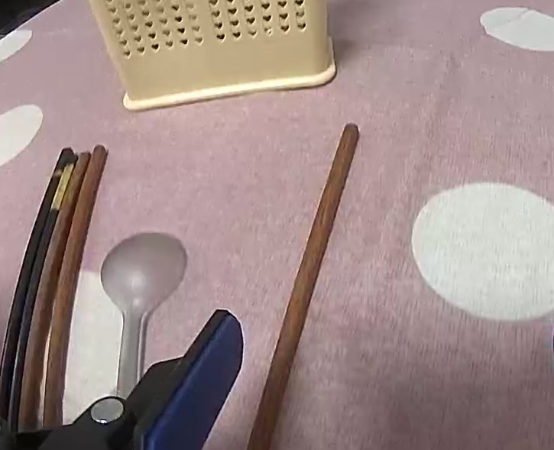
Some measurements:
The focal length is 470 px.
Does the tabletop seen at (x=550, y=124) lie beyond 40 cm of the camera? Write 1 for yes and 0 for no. 0
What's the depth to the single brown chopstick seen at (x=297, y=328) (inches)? 6.5 in
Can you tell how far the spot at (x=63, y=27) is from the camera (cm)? 40.8 cm
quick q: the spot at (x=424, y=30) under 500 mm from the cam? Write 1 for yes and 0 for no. 1
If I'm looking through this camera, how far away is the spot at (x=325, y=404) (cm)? 14.6 cm
